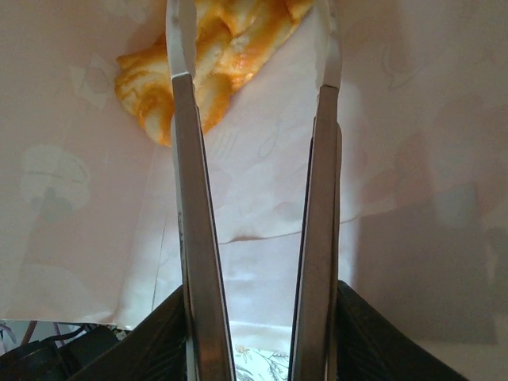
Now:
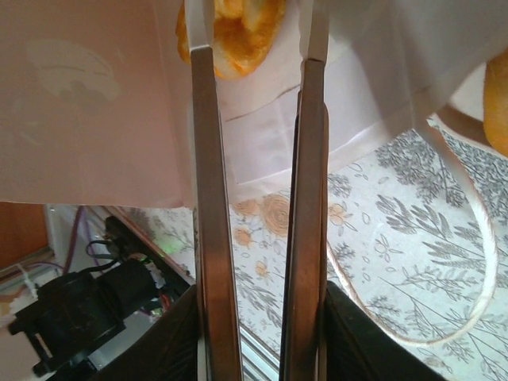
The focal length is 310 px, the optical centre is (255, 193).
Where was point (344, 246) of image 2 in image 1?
hidden
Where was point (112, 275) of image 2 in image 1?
[77, 344]
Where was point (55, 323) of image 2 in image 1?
out of view
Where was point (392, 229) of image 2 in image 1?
hidden
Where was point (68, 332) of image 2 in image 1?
out of view
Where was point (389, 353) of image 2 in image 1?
on the gripper
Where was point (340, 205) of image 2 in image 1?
hidden
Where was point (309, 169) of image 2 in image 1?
moved
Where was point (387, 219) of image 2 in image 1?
hidden
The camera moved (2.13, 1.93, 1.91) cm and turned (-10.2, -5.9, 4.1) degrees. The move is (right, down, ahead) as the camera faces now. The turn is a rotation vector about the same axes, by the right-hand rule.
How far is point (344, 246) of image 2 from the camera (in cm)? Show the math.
In image 1: hidden, so can't triangulate
Depth by eye ≈ 23.9 cm
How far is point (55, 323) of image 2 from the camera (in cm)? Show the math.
In image 1: out of view, so can't triangulate
Depth by eye ≈ 30.3 cm
